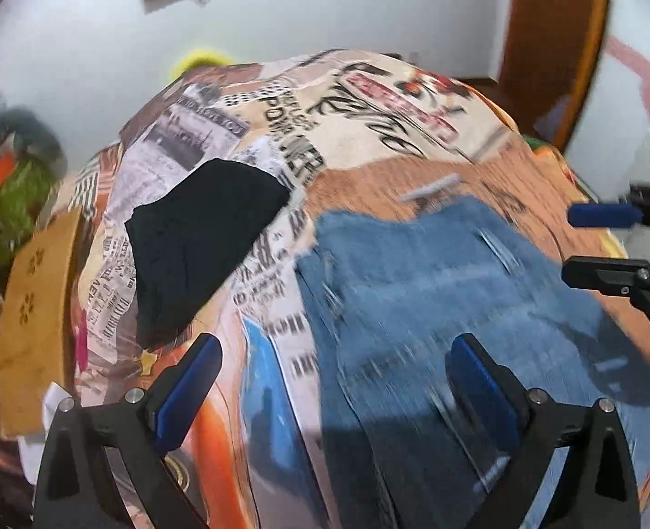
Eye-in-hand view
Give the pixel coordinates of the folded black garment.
[197, 241]

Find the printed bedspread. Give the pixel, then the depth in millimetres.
[361, 117], 378 mm

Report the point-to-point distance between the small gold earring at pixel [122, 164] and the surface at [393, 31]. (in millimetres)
not in frame

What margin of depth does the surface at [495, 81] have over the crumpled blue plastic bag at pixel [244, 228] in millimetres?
no crumpled blue plastic bag visible

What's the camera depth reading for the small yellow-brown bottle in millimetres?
not in view

